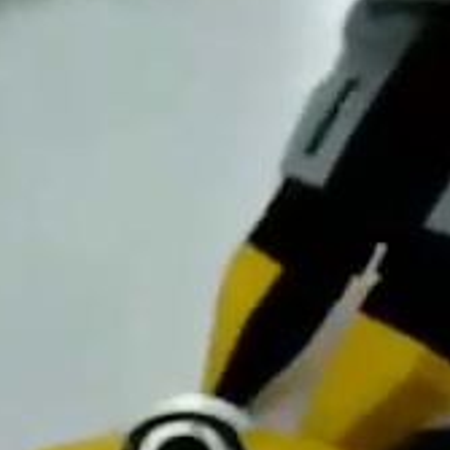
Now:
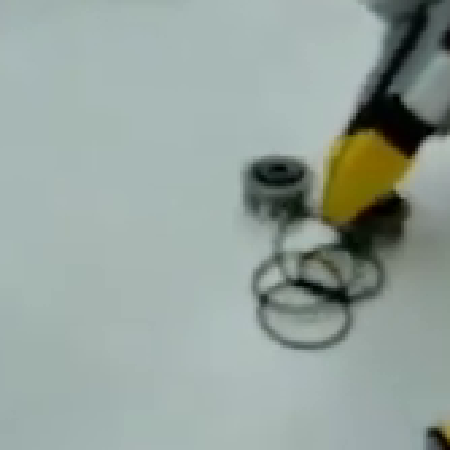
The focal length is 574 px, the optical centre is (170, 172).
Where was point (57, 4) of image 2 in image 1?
out of view
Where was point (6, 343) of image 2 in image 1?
out of view
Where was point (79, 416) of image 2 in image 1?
out of view
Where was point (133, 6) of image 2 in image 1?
out of view
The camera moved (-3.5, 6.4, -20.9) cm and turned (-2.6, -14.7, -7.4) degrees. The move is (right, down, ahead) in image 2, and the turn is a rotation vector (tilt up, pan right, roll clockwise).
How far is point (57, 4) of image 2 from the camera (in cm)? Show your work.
Same point in image 1: out of view, so can't triangulate
Depth by eye: about 78.0 cm
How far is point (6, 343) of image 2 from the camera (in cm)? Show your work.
Same point in image 1: out of view, so can't triangulate
Depth by eye: about 25.3 cm
